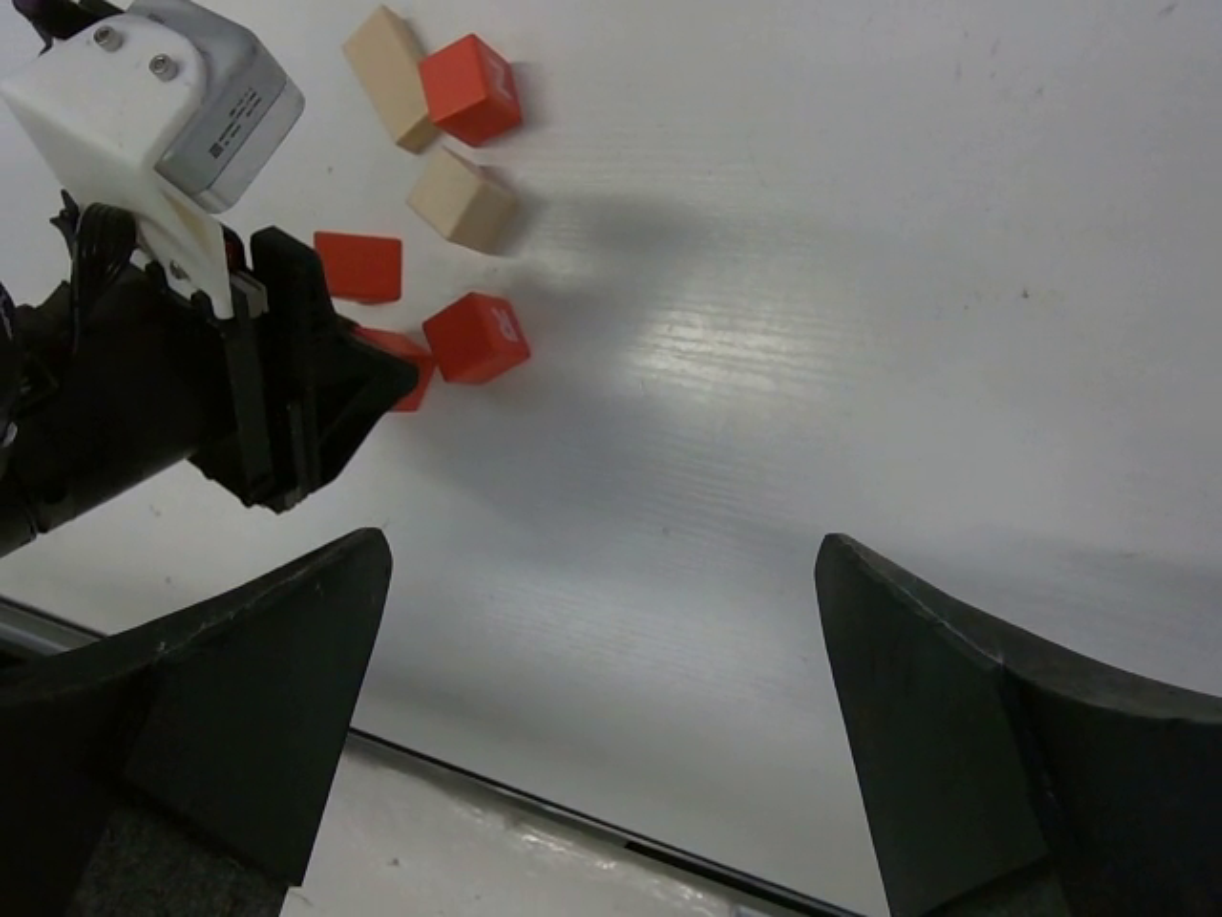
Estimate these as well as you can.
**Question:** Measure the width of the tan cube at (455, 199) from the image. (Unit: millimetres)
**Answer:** 40 mm

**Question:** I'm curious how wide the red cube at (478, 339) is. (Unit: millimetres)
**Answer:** 38 mm

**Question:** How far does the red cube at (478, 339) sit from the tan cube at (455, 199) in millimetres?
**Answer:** 59 mm

